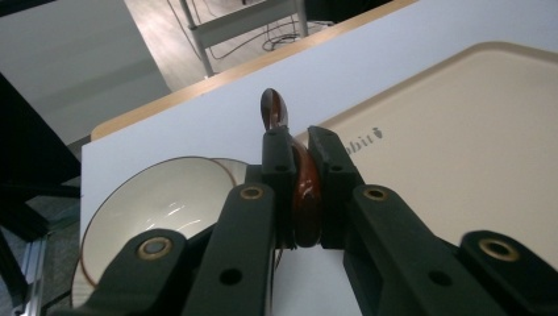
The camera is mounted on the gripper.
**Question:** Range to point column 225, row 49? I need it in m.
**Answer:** Close to 2.53 m.

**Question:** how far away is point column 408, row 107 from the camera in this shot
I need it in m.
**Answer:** The depth is 0.35 m.

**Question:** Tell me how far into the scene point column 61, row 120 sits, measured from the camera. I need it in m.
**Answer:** About 1.57 m from the camera.

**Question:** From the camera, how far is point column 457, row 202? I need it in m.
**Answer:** About 0.24 m from the camera.

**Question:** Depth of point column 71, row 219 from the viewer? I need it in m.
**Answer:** It's about 1.28 m away.

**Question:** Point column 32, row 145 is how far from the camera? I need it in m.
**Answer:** Approximately 1.08 m.

